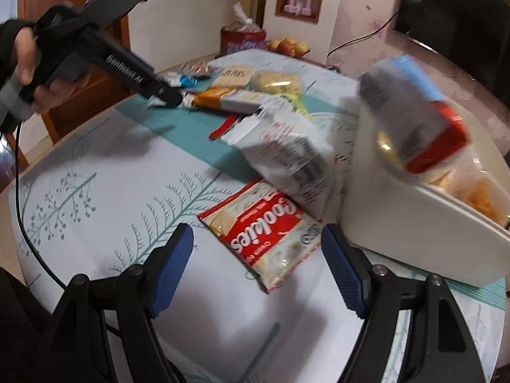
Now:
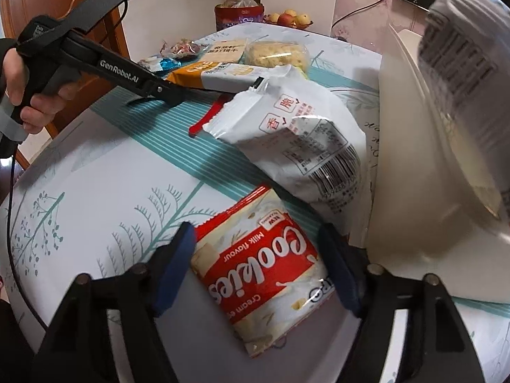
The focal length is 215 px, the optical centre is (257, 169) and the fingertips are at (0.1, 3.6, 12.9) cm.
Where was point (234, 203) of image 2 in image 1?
[244, 187]
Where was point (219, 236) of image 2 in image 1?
[234, 206]
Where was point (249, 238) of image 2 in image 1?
[256, 206]
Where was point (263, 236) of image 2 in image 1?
[266, 204]
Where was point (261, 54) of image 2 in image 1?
[265, 82]
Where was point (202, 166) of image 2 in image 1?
[220, 160]
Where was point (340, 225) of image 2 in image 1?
[314, 210]
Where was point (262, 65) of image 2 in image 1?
[266, 91]
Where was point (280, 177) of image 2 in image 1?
[271, 177]
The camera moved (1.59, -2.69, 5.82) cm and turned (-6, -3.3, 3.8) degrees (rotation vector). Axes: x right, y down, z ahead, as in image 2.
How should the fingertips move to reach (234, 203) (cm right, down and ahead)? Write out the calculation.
Same point in image 1: (244, 187)
Lens distortion: small
With the camera's turn undone = (244, 187) rotated by (6, 3.3, -3.8) degrees = (257, 165)
Parallax in y = 165 - 203 = -38 px
Pixels from centre = 165 - 169 = -4 px
Depth = (focal length · move down - pixels from centre · move ahead) / parallax = (215 · (-2.69) - (-4) · 5.82) / (-38) = (-578.35 - (-23.28)) / (-38) = -555.07 / (-38) = 14.6 cm
Right of the camera = (x - centre x) · depth / focal length = (234 - 257) · 14.6 / 215 = -1.6 cm
Down from the camera = (y - centre y) · depth / focal length = (203 - 169) · 14.6 / 215 = 2.3 cm
Offset = (right, down, depth) - fingertips = (-1.6, 2.3, 14.6) - (0.1, 3.6, 12.9) = (-1.7, -1.3, 1.7) cm
Between the fingers? no
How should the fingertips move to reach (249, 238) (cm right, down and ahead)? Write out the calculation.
Same point in image 1: (256, 206)
Lens distortion: small
With the camera's turn undone = (256, 206) rotated by (6, 3.3, -3.8) degrees = (270, 183)
Parallax in y = 183 - 238 = -55 px
Pixels from centre = 183 - 169 = 14 px
Depth = (focal length · move down - pixels from centre · move ahead) / parallax = (215 · (-2.69) - 14 · 5.82) / (-55) = (-578.35 - 81.48) / (-55) = -659.83 / (-55) = 12.0 cm
Right of the camera ≈ -0.4 cm
Down from the camera ≈ 4.0 cm
Offset = (right, down, depth) - fingertips = (-0.4, 4.0, 12.0) - (0.1, 3.6, 12.9) = (-0.5, 0.4, -0.9) cm
Between the fingers? yes
